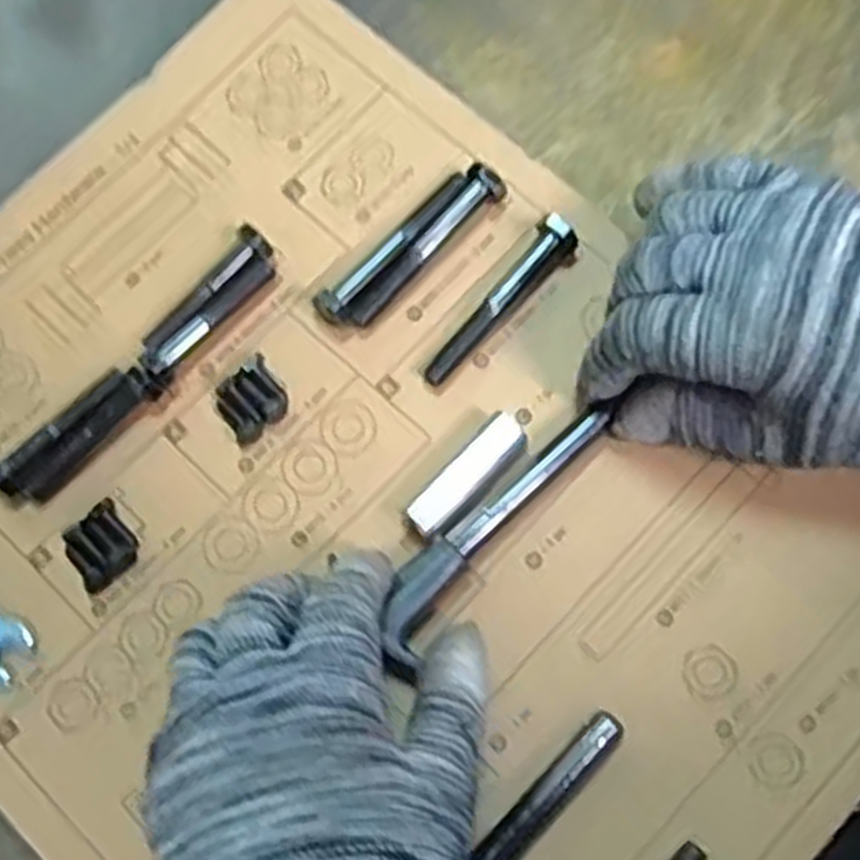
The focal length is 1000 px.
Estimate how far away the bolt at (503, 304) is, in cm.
37.0
